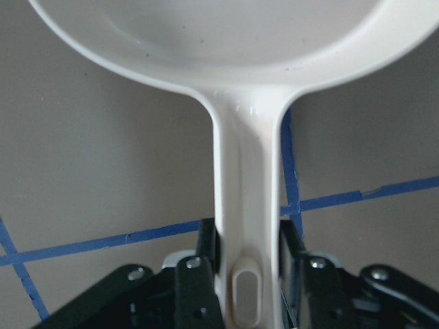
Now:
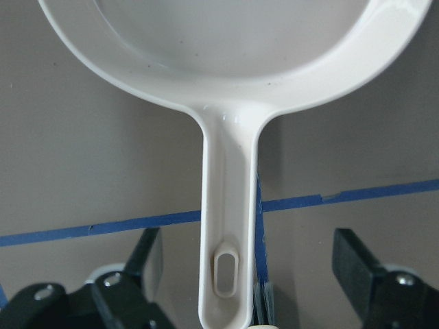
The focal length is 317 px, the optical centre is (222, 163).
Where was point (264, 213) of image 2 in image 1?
[302, 212]
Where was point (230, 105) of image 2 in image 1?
moved
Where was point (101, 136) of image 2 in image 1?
[134, 144]
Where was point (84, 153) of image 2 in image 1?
[118, 162]
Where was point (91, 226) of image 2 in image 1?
[128, 234]
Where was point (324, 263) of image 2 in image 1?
[365, 259]
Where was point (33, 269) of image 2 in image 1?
[72, 280]
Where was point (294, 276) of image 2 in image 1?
hidden
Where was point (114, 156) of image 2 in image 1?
[149, 163]
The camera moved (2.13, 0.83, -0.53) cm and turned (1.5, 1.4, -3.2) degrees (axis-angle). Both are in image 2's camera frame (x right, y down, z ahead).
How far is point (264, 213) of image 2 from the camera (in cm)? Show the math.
In image 1: (302, 212)
Lens distortion: small
With the camera's turn undone = (302, 212) rotated by (-1.5, -1.4, 3.2) degrees = (291, 224)
Parallax in x = 291 - 264 = 27 px
Pixels from centre = 291 - 222 = 69 px
Depth = (focal length * move right - pixels from centre * move ahead) / parallax = (317 * 2.13 - 69 * (-0.53)) / 27 = (675.21 - (-36.57)) / 27 = 711.78 / 27 = 26.4 cm
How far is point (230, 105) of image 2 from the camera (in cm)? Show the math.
In image 1: it moved, so can't triangulate
Depth by eye ≈ 20.4 cm
